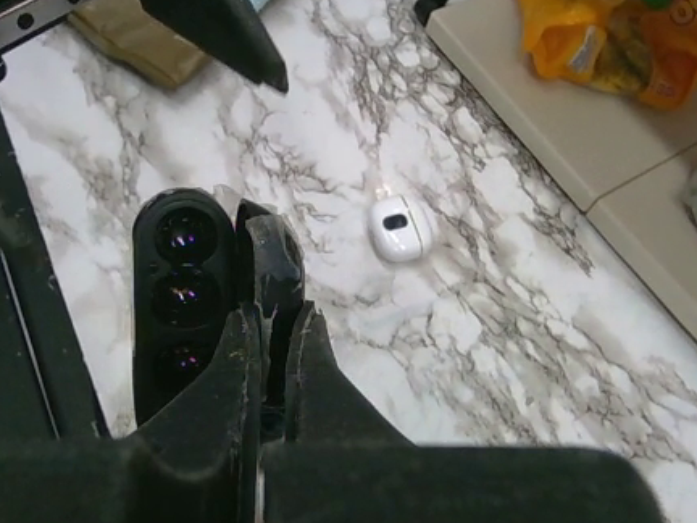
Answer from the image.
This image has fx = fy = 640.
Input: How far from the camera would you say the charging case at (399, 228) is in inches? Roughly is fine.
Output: Its depth is about 19 in.
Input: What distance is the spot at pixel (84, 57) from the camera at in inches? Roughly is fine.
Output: Estimated at 22 in.
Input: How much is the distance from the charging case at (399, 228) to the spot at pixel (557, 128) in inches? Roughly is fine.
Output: My estimate is 7 in.
